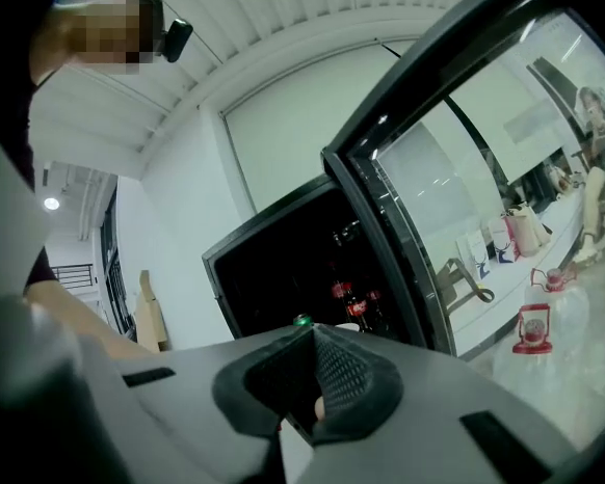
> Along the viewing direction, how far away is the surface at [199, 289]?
98.1 cm
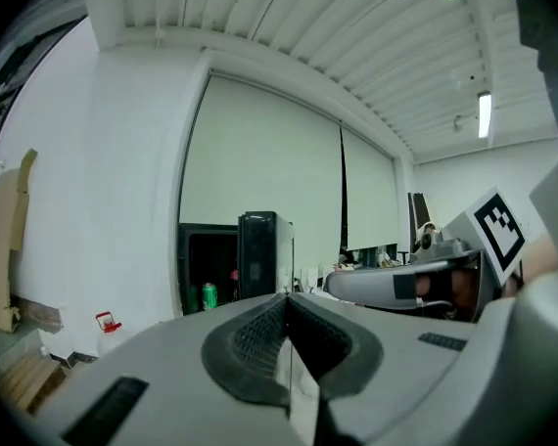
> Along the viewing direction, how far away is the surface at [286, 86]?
134.3 cm
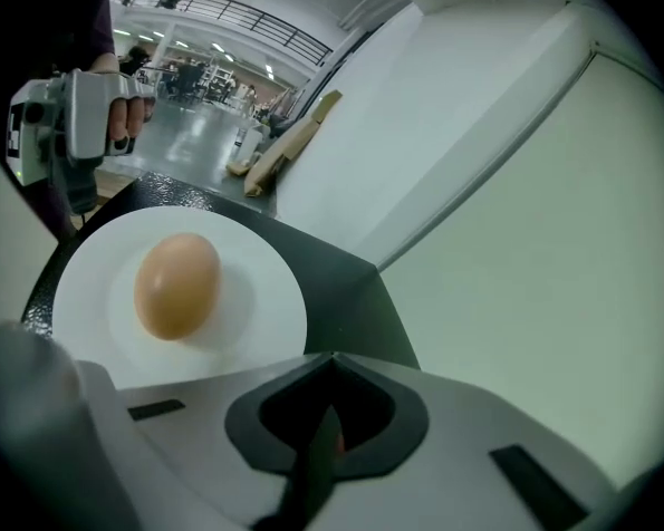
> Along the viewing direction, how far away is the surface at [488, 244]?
37.7 cm
